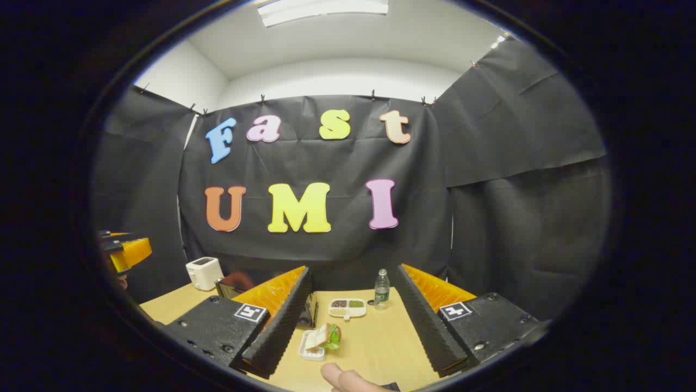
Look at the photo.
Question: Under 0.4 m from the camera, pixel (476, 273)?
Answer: no

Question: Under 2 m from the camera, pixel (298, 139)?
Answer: yes

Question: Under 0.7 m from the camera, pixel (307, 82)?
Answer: no

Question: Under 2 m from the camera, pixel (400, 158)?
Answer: yes

